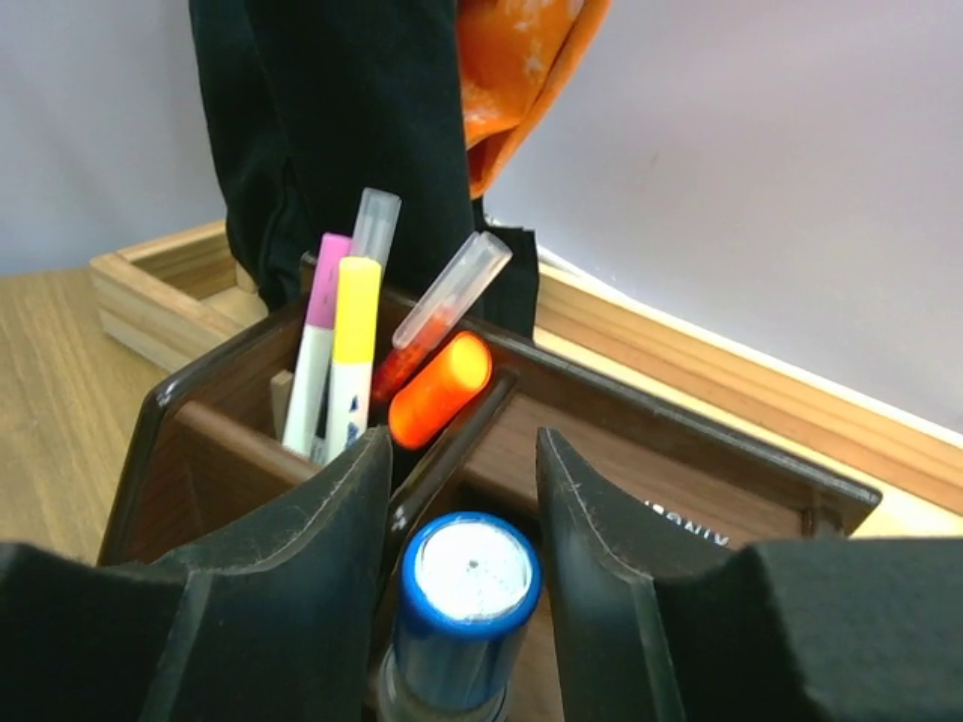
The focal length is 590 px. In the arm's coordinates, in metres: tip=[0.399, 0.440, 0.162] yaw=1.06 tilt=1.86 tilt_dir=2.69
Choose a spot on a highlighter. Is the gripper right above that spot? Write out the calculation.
Highlighter: at (358, 274)
Where the gripper would land: (454, 471)
Offset right in the picture: about -0.034 m
Offset up in the picture: about 0.040 m
Picture right, in the arm's axes = (cos(yaw), sin(yaw)) = (cos(1.06), sin(1.06)) = (0.489, 0.872)
Picture up, in the arm's axes = (-sin(yaw), cos(yaw)) = (-0.872, 0.489)
Move = offset right * picture right + offset up * picture up = -0.034 * (0.489, 0.872) + 0.040 * (-0.872, 0.489) = (-0.052, -0.010) m
Target = tip + move = (0.399, 0.440) + (-0.052, -0.010) = (0.347, 0.430) m
Distance to move = sqrt((-0.052)^2 + (-0.010)^2) = 0.053 m
Lined up (within 0.02 m)? 0.053 >= 0.02, so no
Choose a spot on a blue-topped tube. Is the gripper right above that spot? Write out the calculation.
Blue-topped tube: at (470, 564)
Where the gripper would land: (454, 471)
Offset right in the picture: about 0.002 m
Offset up in the picture: about -0.042 m
Picture right, in the arm's axes = (cos(yaw), sin(yaw)) = (cos(1.06), sin(1.06)) = (0.489, 0.872)
Picture up, in the arm's axes = (-sin(yaw), cos(yaw)) = (-0.872, 0.489)
Move = offset right * picture right + offset up * picture up = 0.002 * (0.489, 0.872) + (-0.042) * (-0.872, 0.489) = (0.038, -0.019) m
Target = tip + move = (0.399, 0.440) + (0.038, -0.019) = (0.437, 0.421) m
Distance to move = sqrt(0.038^2 + (-0.019)^2) = 0.042 m
Lined up (within 0.02 m)? 0.042 >= 0.02, so no
